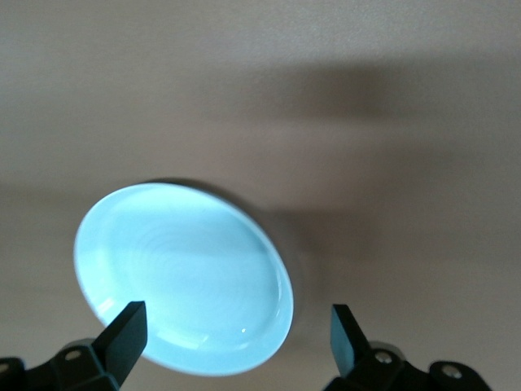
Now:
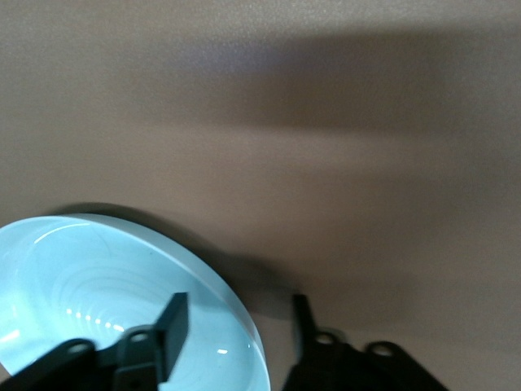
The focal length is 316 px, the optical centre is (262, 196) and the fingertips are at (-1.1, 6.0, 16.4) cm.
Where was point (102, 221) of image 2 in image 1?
[178, 186]
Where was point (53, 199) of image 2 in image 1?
[137, 175]
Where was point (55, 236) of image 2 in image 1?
[138, 202]
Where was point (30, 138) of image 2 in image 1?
[122, 133]
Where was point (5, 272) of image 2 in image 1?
[97, 232]
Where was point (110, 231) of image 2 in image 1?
[181, 196]
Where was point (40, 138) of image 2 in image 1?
[129, 133]
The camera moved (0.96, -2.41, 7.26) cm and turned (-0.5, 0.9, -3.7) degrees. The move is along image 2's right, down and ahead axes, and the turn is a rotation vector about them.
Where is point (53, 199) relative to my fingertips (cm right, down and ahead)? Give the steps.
Same point in image 1: (137, 175)
Lens distortion: small
With the camera's turn undone = (137, 175) rotated by (0.5, -0.9, 3.7) degrees = (133, 164)
Parallax in x = 133 - 53 = 80 px
Pixels from centre = 133 - 262 = -129 px
Depth = (focal length * move right - pixels from centre * move ahead) / parallax = (316 * 0.96 - (-129) * 7.26) / 80 = (303.36 - (-936.54)) / 80 = 1239.9 / 80 = 15.5 cm
Right of the camera ≈ -10.4 cm
Down from the camera ≈ 0.1 cm
Offset = (right, down, depth) - fingertips = (-10.4, 0.1, 15.5) - (-1.1, 6.0, 16.4) = (-9.3, -5.9, -0.9) cm
Would the fingertips close on that exact spot? no
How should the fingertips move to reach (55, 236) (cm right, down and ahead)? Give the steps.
Same point in image 1: (138, 202)
Lens distortion: small
With the camera's turn undone = (138, 202) rotated by (0.5, -0.9, 3.7) degrees = (132, 191)
Parallax in x = 132 - 55 = 77 px
Pixels from centre = 132 - 262 = -130 px
Depth = (focal length * move right - pixels from centre * move ahead) / parallax = (316 * 0.96 - (-130) * 7.26) / 77 = (303.36 - (-943.8)) / 77 = 1247.16 / 77 = 16.2 cm
Right of the camera = (x - centre x) * depth / focal length = (55 - 262) * 16.2 / 316 = -10.6 cm
Down from the camera = (y - centre y) * depth / focal length = (236 - 196) * 16.2 / 316 = 2.1 cm
Offset = (right, down, depth) - fingertips = (-10.6, 2.1, 16.2) - (-1.1, 6.0, 16.4) = (-9.5, -3.9, -0.2) cm
Would the fingertips close on that exact spot? no
